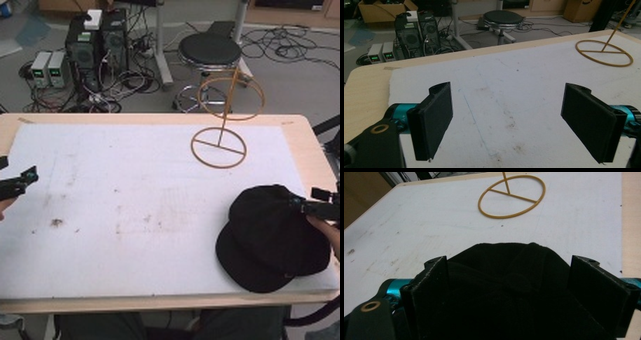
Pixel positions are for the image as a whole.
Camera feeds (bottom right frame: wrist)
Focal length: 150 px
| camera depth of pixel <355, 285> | 0.34 m |
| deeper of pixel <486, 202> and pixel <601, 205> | pixel <486, 202> |
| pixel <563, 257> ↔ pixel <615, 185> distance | 0.18 m |
